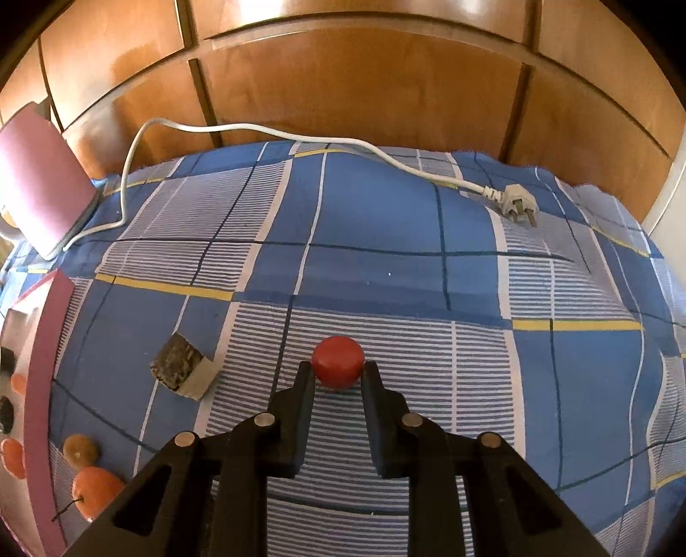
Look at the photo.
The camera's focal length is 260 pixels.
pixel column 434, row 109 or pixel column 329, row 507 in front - pixel column 329, row 507
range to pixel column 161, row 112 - 23.9 cm
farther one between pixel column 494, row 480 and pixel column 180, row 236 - pixel column 180, row 236
